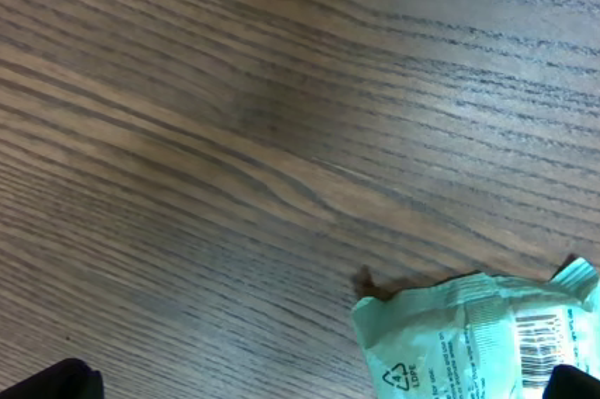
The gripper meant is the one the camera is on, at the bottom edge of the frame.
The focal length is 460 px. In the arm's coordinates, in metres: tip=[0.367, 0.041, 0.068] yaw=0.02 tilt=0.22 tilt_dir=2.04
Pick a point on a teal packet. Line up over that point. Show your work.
Teal packet: pixel (467, 342)
Going straight down, the gripper lands at: (330, 266)
Offset right in the image ≈ 0.046 m
Offset up in the image ≈ -0.017 m
Image right, in the arm's axes = (cos(yaw), sin(yaw)) = (cos(0.02), sin(0.02)) = (1.000, 0.020)
Image up, in the arm's axes = (-sin(yaw), cos(yaw)) = (-0.020, 1.000)
Move = offset right × image right + offset up × image up = 0.046 × (1.000, 0.020) + (-0.017) × (-0.020, 1.000) = (0.046, -0.016) m
Goal = tip + move = (0.367, 0.041) + (0.046, -0.016) = (0.413, 0.025) m
Length of the move = √(0.046² + (-0.016)²) = 0.049 m
Lined up before moving (within 0.02 m)? 0.049 ≥ 0.02, so no
